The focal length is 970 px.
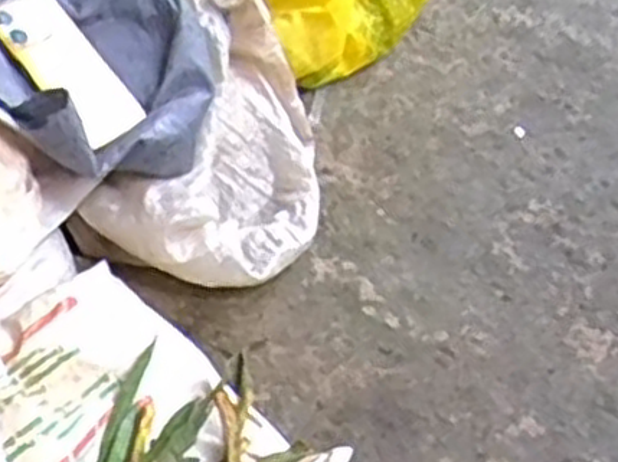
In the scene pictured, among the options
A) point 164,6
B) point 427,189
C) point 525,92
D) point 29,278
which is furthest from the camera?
point 525,92

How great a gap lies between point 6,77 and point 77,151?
10.6 centimetres

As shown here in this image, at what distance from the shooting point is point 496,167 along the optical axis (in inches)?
42.99

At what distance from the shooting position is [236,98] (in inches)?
38.52

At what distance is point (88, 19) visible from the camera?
2.899 ft

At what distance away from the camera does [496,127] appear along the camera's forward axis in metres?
1.137

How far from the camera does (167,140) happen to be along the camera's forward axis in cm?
84.4

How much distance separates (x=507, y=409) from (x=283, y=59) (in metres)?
0.413

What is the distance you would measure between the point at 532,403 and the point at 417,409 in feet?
0.345

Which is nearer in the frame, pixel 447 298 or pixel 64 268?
pixel 64 268

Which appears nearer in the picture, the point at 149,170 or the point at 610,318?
the point at 149,170

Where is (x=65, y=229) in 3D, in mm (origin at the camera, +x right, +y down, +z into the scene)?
(-228, -1, 888)

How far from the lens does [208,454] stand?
0.780 m

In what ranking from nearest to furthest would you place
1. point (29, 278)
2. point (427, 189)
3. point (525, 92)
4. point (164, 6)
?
1. point (29, 278)
2. point (164, 6)
3. point (427, 189)
4. point (525, 92)

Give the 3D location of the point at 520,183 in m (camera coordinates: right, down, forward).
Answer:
(0.229, -0.053, 1.078)

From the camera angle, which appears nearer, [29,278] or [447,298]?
[29,278]

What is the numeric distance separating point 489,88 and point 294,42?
25.7cm

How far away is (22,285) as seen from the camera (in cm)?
80.9

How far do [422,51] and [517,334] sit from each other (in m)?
0.451

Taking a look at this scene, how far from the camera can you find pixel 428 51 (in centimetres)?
123.6

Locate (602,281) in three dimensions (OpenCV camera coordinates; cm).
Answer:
(28.9, 4.9, 99.2)

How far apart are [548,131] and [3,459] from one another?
72.4cm

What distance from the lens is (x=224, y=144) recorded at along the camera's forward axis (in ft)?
3.164
